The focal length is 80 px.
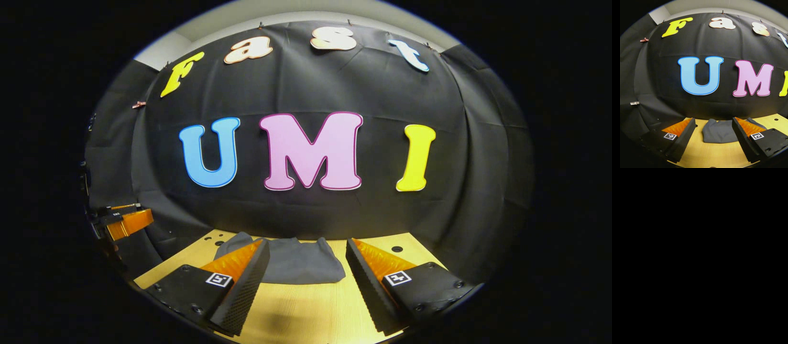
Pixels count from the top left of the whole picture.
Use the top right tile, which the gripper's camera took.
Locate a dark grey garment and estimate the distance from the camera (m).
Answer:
[719,131], 0.430 m

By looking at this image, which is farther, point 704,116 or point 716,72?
point 704,116

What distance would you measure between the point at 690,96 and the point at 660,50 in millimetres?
574

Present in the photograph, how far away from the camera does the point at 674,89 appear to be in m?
0.597

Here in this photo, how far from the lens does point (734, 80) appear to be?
1.647ft

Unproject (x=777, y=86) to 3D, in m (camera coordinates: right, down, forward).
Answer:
(0.644, 0.023, 0.423)

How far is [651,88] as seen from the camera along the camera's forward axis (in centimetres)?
60.4

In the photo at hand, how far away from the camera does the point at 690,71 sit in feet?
1.769

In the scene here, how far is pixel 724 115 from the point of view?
24.12 inches

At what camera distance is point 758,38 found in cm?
39.1

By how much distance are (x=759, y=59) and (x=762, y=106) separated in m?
0.473

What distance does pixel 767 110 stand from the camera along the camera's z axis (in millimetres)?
496

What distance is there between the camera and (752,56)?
0.443 meters

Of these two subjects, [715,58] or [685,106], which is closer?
[715,58]

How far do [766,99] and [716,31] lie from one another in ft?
2.588

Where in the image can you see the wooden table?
[714, 153]

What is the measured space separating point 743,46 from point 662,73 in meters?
0.711

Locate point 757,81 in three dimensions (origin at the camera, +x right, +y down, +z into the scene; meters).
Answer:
(0.400, -0.026, 0.460)

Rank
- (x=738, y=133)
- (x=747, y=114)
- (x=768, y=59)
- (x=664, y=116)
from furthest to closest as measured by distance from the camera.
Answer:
(x=664, y=116) > (x=747, y=114) > (x=768, y=59) > (x=738, y=133)
